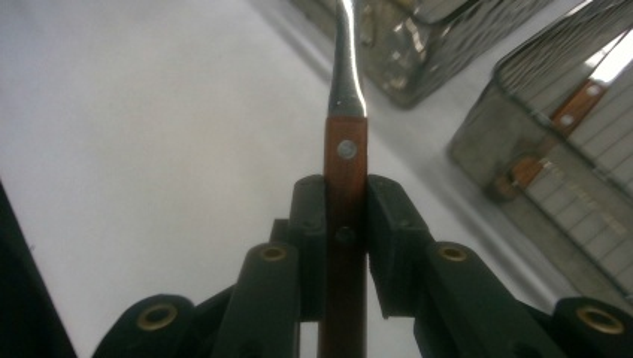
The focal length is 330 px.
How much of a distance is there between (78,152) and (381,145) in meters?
0.210

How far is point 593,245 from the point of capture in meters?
0.146

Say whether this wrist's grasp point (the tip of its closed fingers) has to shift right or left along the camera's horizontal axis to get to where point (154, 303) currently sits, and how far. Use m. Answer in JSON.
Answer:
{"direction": "left", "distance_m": 0.040}

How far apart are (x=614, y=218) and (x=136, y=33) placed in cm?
31.6

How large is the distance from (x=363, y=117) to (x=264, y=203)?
128mm

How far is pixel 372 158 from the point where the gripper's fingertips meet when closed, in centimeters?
10.1

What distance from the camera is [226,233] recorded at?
0.200 m

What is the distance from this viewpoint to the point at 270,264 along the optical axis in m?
0.065

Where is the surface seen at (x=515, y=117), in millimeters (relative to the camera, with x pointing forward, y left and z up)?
(132, -82, 26)

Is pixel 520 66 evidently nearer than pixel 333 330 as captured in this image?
No

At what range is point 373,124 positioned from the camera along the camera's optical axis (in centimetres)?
21.4

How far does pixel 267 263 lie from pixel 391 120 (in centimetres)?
17.0

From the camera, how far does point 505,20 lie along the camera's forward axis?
195 millimetres

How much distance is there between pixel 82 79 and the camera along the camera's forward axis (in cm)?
24.6

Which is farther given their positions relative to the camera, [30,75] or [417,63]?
[30,75]

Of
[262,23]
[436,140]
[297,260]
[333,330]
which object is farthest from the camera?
[262,23]

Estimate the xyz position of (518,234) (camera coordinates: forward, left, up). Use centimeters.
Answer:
(18.4, -11.7, -3.1)

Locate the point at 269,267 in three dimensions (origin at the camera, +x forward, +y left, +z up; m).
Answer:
(0.064, 0.009, -0.017)

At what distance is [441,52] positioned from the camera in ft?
0.554

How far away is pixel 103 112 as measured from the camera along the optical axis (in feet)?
0.770

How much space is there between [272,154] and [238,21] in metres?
0.117

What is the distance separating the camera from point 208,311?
6.4cm

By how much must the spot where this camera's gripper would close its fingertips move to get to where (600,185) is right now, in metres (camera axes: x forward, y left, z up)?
(0.005, -0.096, 0.006)

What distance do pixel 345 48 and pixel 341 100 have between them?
0.050 feet

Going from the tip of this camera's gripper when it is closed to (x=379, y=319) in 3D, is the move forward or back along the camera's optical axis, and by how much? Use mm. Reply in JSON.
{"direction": "forward", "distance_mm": 66}

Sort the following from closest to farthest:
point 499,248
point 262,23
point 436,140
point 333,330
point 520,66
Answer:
point 333,330
point 520,66
point 499,248
point 436,140
point 262,23
